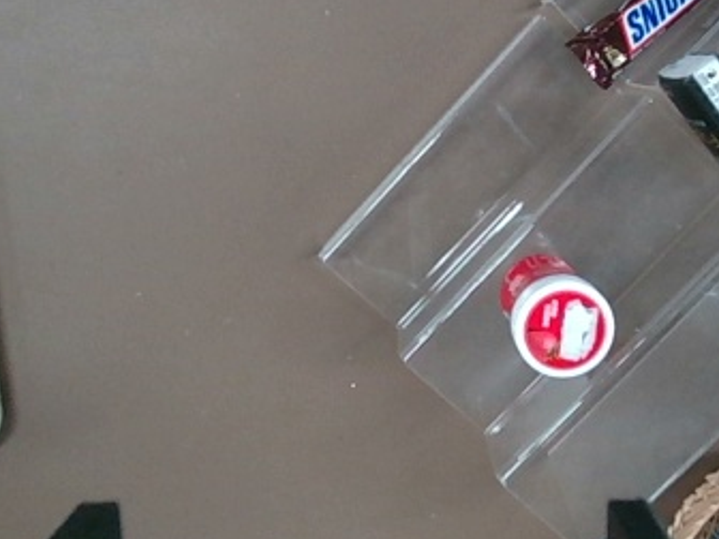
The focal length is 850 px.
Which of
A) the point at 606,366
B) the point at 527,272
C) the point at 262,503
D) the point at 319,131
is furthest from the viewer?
the point at 262,503

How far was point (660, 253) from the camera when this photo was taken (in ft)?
1.915

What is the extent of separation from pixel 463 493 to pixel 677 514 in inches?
6.43

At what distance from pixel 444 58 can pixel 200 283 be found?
0.767 feet

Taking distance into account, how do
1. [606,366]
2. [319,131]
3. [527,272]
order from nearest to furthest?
[527,272] < [606,366] < [319,131]

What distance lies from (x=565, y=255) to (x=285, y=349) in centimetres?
21.1

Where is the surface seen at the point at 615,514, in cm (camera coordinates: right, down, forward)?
(4.0, 3.8, 13.3)

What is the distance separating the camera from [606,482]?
21.93 inches

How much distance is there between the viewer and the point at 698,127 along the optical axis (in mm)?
465

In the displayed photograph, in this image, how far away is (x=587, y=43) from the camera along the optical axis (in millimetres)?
492

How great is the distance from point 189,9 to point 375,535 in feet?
1.320

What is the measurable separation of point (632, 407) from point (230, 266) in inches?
11.42

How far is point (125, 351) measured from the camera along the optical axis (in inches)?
24.95

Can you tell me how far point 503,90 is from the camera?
1.857 ft

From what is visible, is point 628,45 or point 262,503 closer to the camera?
point 628,45

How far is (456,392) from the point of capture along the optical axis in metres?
0.588

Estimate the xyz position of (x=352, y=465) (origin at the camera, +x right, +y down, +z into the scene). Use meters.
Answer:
(-0.005, 0.144, 0.637)

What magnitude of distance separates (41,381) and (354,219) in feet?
0.848

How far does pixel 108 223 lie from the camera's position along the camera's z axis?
61.3 cm

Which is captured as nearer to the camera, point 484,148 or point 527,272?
point 527,272

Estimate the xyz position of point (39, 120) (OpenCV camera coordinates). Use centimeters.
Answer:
(-22.0, -10.4, 60.1)

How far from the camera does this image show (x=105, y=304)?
2.055ft

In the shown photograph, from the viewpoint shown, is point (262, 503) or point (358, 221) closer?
point (358, 221)
